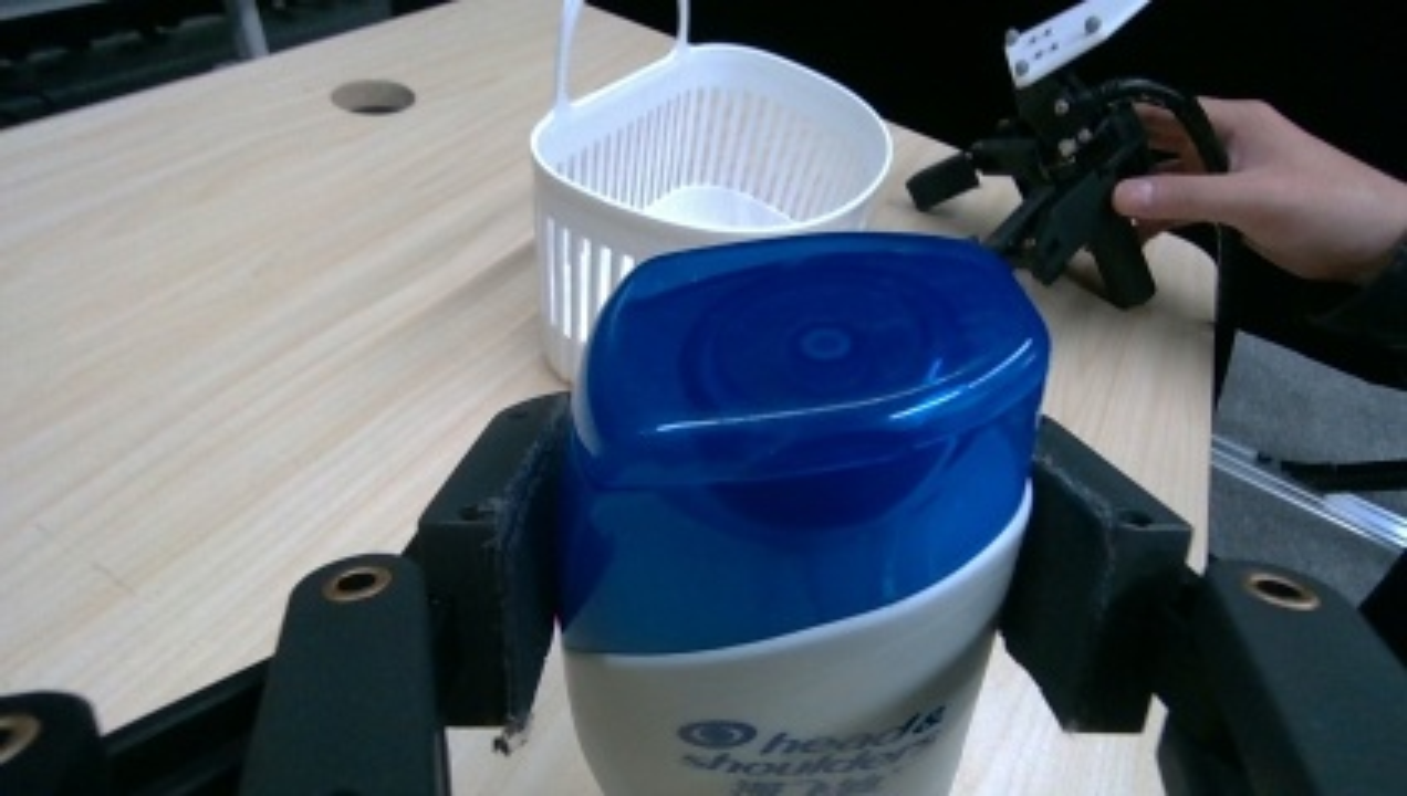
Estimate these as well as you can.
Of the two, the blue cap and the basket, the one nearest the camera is the blue cap.
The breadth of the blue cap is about 48 mm.
